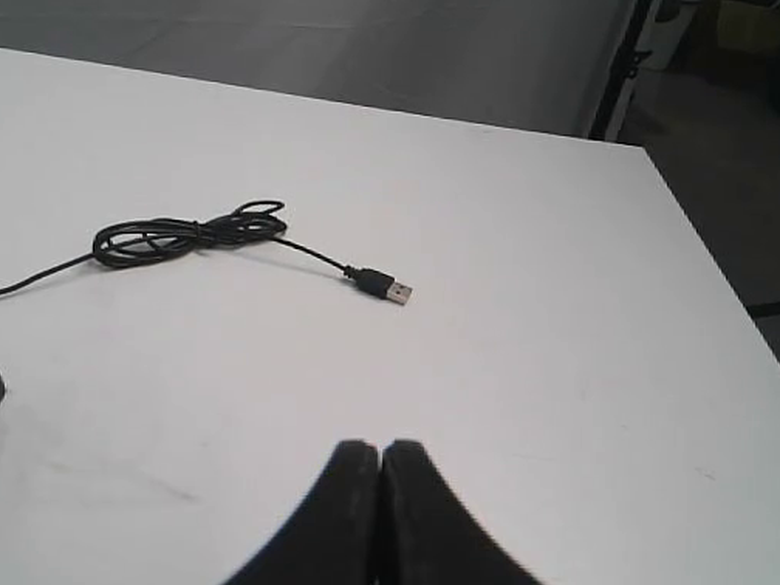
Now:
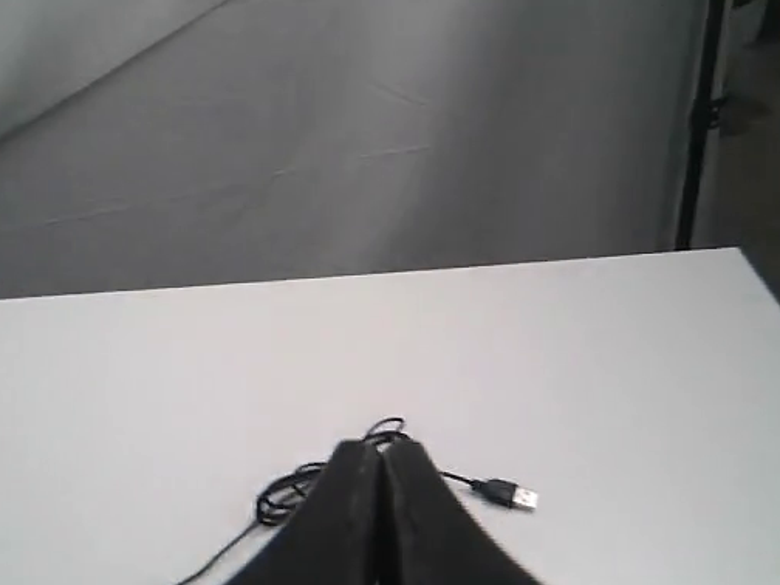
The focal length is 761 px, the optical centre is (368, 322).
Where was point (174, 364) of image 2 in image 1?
[27, 108]
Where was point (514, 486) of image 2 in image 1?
[391, 280]
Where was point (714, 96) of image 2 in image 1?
[637, 48]
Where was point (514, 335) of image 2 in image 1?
[415, 165]
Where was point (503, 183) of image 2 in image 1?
[421, 87]
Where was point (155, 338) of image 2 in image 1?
[10, 82]
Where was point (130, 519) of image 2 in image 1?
out of view
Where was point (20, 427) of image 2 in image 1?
out of view
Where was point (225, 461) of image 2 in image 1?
[67, 202]
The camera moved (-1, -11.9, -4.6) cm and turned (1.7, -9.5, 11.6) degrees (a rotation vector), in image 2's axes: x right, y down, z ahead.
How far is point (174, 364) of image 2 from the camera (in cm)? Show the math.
Match in image 1: (27, 108)
Lens distortion: small
Without the rotation = (27, 108) rotated by (-1.7, 9.5, -11.6) degrees = (140, 200)
Shift in y = 200 − 364 = -164 px
Pixels from centre = 200 − 322 = -122 px
Depth = (focal length × move down − pixels from centre × move ahead) ÷ shift = (761 × (-11.9) − (-122) × (-4.6)) ÷ (-164) = (-9055.9 − 561.2) ÷ (-164) = -9617.1 ÷ (-164) = 58.6 cm
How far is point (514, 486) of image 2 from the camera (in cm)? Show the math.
Match in image 1: (391, 280)
Lens distortion: small
Without the rotation = (391, 280) rotated by (-1.7, 9.5, -11.6) degrees = (511, 285)
Shift in y = 285 − 486 = -201 px
Pixels from centre = 285 − 322 = -37 px
Depth = (focal length × move down − pixels from centre × move ahead) ÷ shift = (761 × (-11.9) − (-37) × (-4.6)) ÷ (-201) = (-9055.9 − 170.2) ÷ (-201) = -9226.1 ÷ (-201) = 45.9 cm
